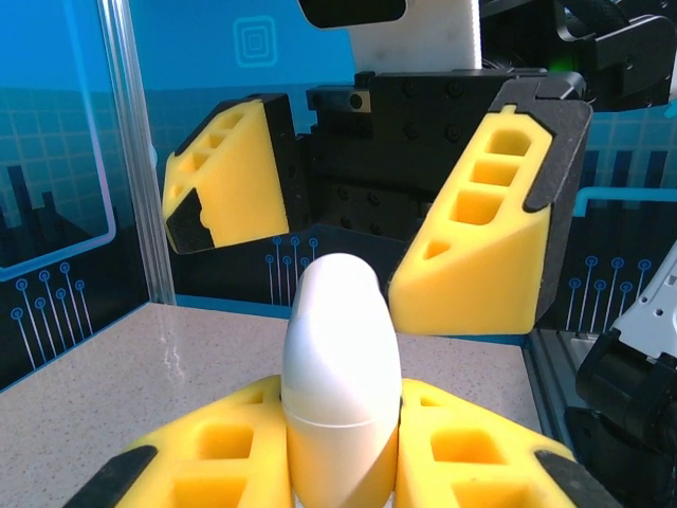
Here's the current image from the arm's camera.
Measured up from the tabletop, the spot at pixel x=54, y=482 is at 0.0 inches.
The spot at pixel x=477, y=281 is 12.3 inches above the tabletop.
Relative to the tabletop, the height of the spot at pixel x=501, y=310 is 12.0 inches.
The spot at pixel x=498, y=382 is 0.0 inches above the tabletop.
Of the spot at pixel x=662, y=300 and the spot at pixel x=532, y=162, the spot at pixel x=662, y=300 is lower.
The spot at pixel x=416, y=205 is 12.4 inches above the tabletop.
